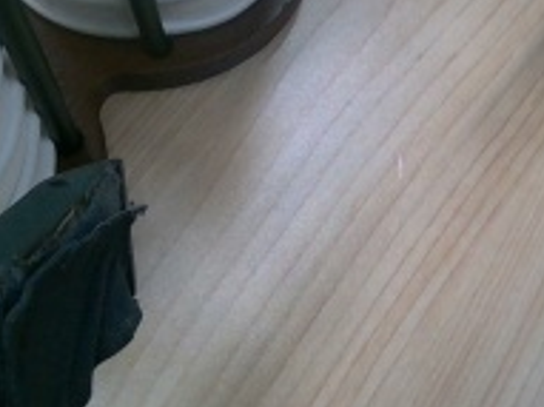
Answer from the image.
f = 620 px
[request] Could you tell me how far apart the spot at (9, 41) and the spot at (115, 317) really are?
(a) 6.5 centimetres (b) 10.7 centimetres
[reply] (a)
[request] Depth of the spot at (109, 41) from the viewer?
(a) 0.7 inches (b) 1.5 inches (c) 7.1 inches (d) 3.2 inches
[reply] (c)
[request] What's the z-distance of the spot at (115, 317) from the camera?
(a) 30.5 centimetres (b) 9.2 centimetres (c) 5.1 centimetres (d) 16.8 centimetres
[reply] (b)
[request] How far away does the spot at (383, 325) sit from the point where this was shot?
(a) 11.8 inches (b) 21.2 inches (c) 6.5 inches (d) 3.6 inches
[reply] (c)
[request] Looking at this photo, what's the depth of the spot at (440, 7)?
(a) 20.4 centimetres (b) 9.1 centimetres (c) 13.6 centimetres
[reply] (a)
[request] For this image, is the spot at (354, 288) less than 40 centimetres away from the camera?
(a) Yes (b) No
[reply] (a)
